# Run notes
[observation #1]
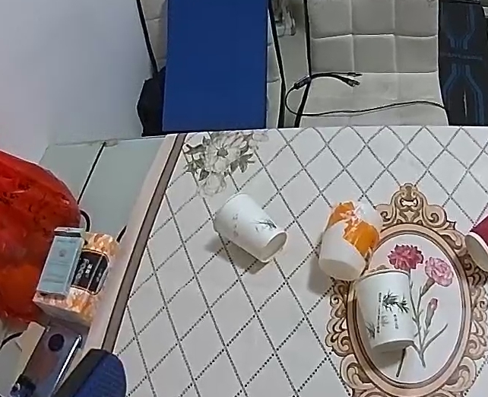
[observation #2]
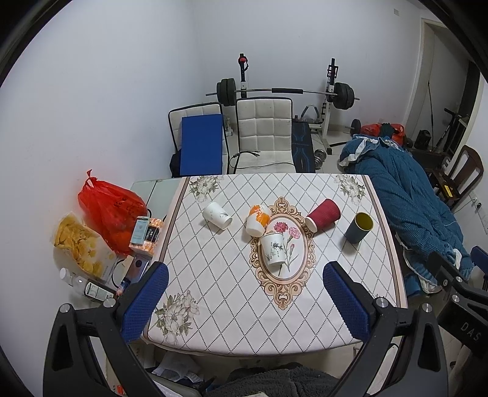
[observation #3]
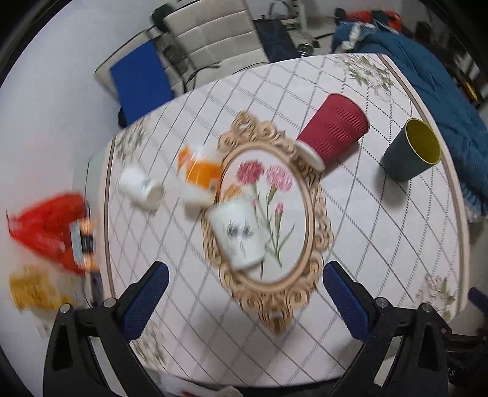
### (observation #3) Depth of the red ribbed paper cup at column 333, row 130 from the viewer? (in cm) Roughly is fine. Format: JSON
{"answer_cm": 22}

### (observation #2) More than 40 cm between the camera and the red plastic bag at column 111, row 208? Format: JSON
{"answer": true}

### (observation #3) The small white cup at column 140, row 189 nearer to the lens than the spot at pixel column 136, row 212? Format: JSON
{"answer": true}

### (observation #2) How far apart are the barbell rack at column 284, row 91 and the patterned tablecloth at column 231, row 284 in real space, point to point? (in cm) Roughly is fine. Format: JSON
{"answer_cm": 189}

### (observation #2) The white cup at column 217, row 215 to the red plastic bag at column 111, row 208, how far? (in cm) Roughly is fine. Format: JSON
{"answer_cm": 39}

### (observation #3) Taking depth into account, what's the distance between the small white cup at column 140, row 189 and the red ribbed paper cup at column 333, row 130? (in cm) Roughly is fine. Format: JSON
{"answer_cm": 33}

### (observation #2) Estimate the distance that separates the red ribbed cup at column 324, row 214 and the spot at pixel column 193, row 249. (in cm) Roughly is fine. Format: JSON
{"answer_cm": 45}

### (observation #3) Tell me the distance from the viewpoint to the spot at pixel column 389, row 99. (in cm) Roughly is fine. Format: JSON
{"answer_cm": 26}

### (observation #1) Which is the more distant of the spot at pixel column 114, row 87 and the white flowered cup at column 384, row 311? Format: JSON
{"answer": "spot at pixel column 114, row 87"}

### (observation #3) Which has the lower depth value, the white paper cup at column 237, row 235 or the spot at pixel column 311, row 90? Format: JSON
{"answer": "white paper cup at column 237, row 235"}

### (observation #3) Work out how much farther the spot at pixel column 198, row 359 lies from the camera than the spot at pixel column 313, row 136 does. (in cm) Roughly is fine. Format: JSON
{"answer_cm": 4}

